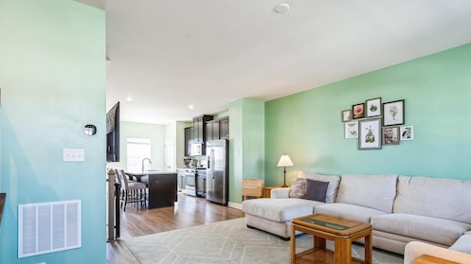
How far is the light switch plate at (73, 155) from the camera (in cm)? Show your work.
Opposite edges: (62, 154), (84, 155)
True span ~ 20.4 cm
Span in the image = sqrt((84 - 62)**2 + (155 - 154)**2) = 22 px
Focal length ~ 240 px
Distance = focal length * true span / span in the image = 240 * 20.4 / 22 = 222.5 cm
